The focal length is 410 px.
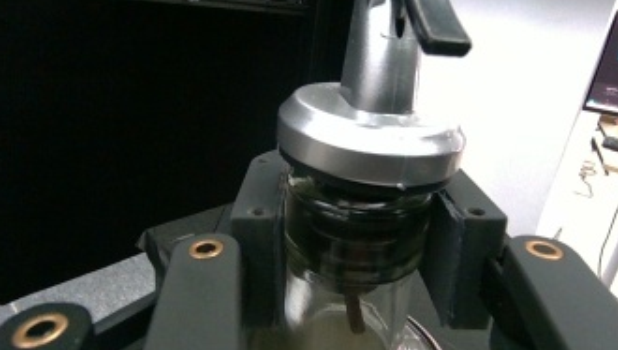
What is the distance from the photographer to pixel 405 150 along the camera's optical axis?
0.072m

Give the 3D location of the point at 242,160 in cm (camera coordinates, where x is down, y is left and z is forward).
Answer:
(-6.1, 26.5, 163.4)

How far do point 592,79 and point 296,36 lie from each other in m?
1.103

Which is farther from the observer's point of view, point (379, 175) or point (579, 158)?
point (579, 158)

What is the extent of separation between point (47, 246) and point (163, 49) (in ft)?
2.260

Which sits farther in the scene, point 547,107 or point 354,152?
point 547,107

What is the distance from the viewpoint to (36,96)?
3.467 ft

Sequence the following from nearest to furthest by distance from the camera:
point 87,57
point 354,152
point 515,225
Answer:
point 354,152
point 87,57
point 515,225

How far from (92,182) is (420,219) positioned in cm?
135.3

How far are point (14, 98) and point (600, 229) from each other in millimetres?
2901

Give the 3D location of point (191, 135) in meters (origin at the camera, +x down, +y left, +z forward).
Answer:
(-0.139, 0.409, 1.428)

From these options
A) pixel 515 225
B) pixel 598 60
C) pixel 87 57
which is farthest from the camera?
pixel 515 225

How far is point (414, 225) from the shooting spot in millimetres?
83

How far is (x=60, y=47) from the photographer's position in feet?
3.456

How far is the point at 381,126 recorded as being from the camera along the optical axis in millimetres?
74

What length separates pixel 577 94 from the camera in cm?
143.9

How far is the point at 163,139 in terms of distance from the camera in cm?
135.9

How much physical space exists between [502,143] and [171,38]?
4.280ft

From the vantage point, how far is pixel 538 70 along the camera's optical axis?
148.9cm

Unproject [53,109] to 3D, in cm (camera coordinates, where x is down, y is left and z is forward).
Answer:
(-17.8, 69.0, 109.6)

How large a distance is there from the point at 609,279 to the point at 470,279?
1914 millimetres

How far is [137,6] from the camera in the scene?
3.733ft

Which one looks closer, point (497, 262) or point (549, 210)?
point (497, 262)
